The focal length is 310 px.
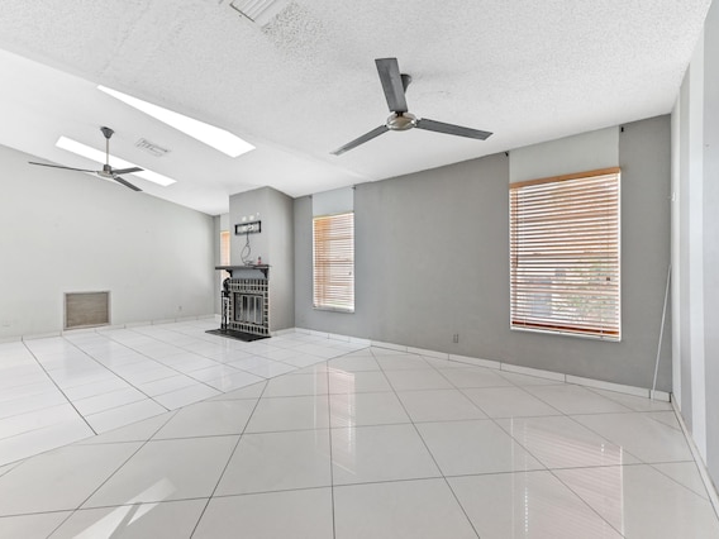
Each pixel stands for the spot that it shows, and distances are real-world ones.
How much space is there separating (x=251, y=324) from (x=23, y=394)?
3.29 meters

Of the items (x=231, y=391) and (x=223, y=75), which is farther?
(x=231, y=391)

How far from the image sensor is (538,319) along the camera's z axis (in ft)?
11.6

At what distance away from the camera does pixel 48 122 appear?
4.29 meters

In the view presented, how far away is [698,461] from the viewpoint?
1951mm

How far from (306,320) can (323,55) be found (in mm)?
4662

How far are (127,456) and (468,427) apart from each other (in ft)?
7.98

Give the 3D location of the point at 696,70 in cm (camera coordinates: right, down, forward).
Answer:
(219, -130, 203)

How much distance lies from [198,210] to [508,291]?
7.79m

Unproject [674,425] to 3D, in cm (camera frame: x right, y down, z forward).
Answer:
(246, 122, 244)

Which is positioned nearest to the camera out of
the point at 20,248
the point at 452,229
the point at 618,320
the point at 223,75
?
the point at 223,75

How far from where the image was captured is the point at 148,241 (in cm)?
725

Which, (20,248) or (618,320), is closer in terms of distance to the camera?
(618,320)

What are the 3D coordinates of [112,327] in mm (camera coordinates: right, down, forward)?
(-5365, 1246, 6608)

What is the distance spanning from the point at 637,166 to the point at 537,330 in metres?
1.90

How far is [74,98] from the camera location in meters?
3.51

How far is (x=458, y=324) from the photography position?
13.7ft

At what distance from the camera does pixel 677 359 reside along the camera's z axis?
8.71ft

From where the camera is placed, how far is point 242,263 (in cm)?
640

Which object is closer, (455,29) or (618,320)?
(455,29)

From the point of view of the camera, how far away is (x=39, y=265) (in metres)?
5.78

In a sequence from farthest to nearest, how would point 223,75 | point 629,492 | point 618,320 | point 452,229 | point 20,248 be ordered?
point 20,248 > point 452,229 > point 618,320 > point 223,75 > point 629,492

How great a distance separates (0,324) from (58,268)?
124 cm
